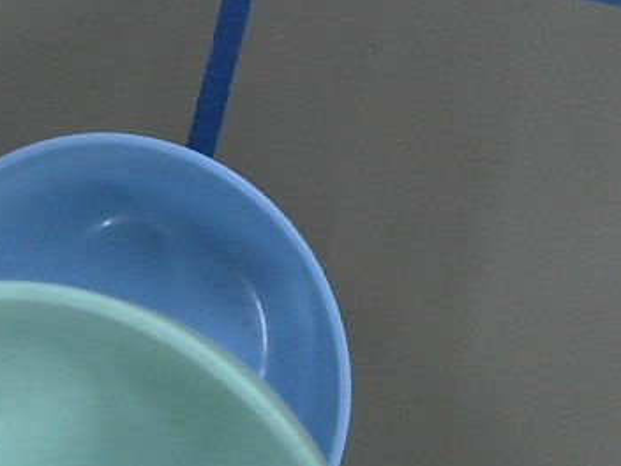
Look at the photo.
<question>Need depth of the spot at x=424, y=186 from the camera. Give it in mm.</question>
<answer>264</answer>
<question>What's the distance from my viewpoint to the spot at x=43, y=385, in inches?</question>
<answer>7.3</answer>
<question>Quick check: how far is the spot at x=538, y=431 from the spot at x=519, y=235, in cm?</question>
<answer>6.3</answer>
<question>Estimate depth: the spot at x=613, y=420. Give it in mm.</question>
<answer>263</answer>
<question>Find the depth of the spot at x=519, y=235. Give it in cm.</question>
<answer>26.2</answer>
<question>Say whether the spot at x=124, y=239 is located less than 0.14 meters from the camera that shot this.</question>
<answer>No.</answer>
